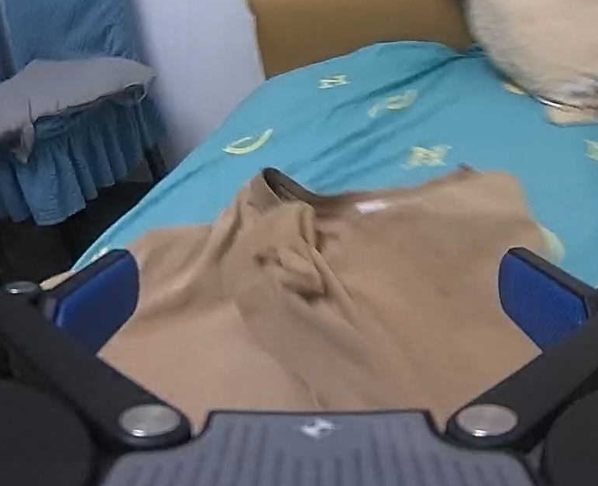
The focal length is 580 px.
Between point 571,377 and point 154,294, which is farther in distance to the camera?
point 154,294

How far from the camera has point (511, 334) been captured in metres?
0.34

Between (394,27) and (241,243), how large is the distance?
0.56 m

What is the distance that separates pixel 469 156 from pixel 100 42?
92.2cm

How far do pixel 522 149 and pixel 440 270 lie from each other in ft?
0.80

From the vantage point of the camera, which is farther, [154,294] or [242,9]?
[242,9]

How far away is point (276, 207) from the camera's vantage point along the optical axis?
19.19 inches

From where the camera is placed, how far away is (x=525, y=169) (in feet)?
1.78

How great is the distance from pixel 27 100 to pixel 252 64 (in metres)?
0.47

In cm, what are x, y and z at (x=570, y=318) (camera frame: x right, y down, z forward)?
(5.1, 1.7, 10.2)

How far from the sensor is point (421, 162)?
23.16 inches

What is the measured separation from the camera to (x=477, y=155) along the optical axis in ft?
1.90

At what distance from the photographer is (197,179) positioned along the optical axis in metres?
0.63

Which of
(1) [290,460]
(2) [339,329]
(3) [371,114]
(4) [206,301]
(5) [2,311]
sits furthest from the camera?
(3) [371,114]

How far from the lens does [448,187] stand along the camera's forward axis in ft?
1.53

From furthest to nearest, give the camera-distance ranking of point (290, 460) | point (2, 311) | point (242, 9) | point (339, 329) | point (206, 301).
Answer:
point (242, 9)
point (206, 301)
point (339, 329)
point (2, 311)
point (290, 460)

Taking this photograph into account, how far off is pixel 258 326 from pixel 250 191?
0.477 ft

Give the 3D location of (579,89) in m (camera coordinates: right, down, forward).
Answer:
(0.340, -0.174, 0.621)

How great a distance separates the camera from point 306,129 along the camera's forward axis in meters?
0.69

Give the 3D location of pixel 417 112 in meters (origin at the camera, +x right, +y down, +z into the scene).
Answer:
(0.146, -0.158, 0.685)

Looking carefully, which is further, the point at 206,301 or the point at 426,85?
the point at 426,85

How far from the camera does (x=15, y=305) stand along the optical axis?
0.281ft

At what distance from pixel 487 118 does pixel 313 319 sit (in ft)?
1.28
